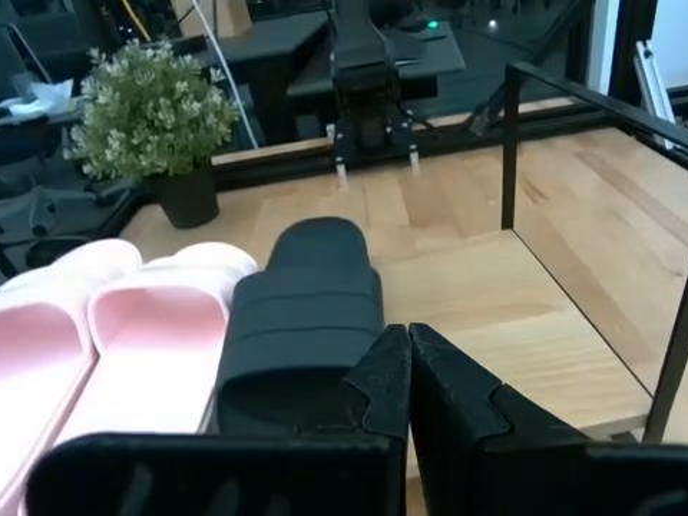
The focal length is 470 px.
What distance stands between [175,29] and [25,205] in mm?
2853

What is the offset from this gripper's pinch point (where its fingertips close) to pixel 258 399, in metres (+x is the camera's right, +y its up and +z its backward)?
(-0.059, -0.053, -0.132)

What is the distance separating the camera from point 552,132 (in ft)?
2.24

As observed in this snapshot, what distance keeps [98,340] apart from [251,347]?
0.379ft

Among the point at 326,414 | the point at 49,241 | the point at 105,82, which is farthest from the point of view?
the point at 49,241

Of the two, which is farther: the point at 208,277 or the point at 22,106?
the point at 22,106

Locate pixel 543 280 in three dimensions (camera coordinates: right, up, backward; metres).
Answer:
(0.148, -0.017, -0.336)

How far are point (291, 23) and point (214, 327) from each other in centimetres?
115.0

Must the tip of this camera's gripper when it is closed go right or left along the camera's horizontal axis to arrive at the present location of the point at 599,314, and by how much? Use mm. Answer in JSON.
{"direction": "right", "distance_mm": 188}

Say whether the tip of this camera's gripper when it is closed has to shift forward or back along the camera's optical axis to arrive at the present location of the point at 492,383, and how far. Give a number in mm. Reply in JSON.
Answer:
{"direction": "back", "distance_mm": 36}

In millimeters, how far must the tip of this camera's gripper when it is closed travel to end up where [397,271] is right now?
269

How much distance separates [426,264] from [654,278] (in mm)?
197

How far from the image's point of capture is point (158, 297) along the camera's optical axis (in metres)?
0.30

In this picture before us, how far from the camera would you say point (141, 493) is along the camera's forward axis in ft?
0.12

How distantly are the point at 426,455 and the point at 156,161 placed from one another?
19.67 inches

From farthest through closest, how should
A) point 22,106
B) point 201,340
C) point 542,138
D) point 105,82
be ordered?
1. point 22,106
2. point 542,138
3. point 105,82
4. point 201,340

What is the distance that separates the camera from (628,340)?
329 millimetres

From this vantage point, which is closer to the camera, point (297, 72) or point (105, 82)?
point (105, 82)

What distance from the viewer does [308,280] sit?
267 millimetres

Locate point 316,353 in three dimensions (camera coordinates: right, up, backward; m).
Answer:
(-0.013, -0.046, -0.226)

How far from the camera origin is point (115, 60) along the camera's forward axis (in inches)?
20.14

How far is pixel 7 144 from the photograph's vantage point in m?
1.91

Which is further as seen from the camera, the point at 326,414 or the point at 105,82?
the point at 105,82

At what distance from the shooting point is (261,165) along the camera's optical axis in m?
0.74

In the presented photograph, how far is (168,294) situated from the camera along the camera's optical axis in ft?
0.99

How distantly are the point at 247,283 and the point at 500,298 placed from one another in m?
0.18

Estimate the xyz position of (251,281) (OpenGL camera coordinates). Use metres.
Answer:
(-0.056, -0.015, -0.288)
